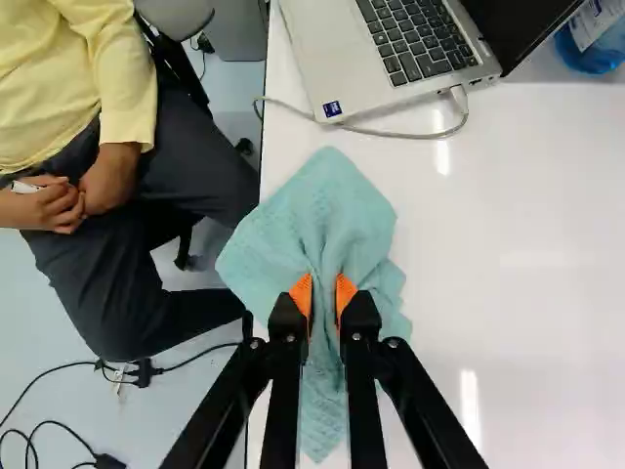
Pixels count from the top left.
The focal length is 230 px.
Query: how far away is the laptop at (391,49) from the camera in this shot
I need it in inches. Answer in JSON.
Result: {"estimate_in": 10.7}
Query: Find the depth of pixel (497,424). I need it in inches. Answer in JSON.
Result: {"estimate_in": 7.8}
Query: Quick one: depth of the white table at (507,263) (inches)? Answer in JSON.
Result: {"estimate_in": 8.9}
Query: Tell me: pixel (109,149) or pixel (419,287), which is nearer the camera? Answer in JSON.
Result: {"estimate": "pixel (419,287)"}
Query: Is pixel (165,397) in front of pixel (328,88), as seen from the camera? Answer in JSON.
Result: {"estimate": false}
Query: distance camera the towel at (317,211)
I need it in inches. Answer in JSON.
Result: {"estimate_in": 7.9}
